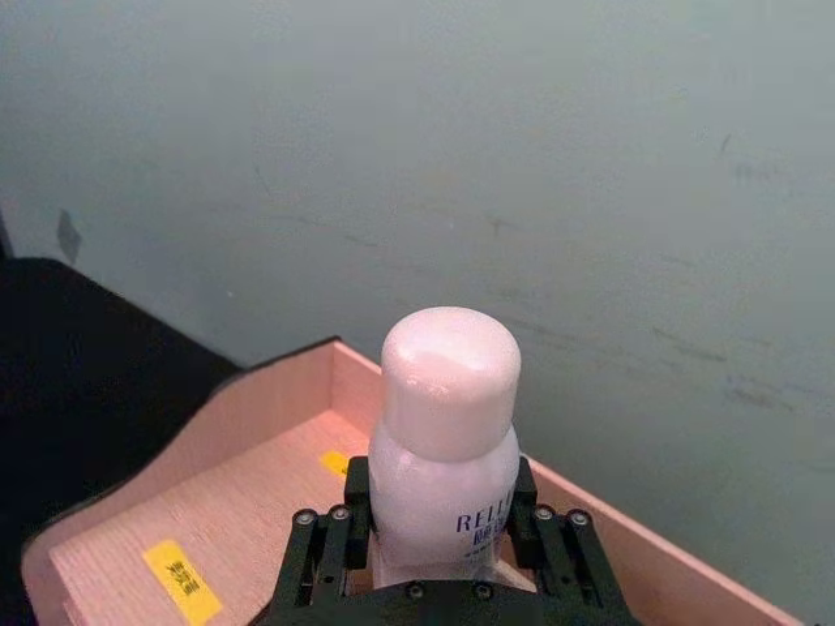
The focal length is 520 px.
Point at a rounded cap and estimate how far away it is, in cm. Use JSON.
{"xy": [450, 359], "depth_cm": 11.5}
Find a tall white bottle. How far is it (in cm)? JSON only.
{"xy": [445, 449], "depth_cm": 12.1}
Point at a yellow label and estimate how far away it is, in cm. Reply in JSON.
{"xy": [189, 592], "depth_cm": 22.9}
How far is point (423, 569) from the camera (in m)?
0.14
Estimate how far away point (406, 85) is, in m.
0.33
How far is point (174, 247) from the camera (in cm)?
54.7
